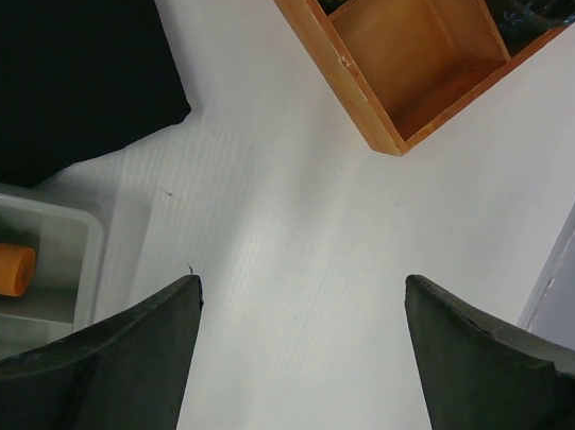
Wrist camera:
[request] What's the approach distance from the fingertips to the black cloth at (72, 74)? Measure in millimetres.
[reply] 123
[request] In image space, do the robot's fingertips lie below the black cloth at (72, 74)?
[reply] yes
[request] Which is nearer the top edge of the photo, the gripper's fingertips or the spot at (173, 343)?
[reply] the gripper's fingertips
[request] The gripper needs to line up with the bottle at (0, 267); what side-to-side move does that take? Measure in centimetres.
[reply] 16.4 to the left
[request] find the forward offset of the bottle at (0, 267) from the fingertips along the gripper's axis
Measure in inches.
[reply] 1.8
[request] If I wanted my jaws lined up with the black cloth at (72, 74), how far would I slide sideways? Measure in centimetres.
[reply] 12.2 to the left
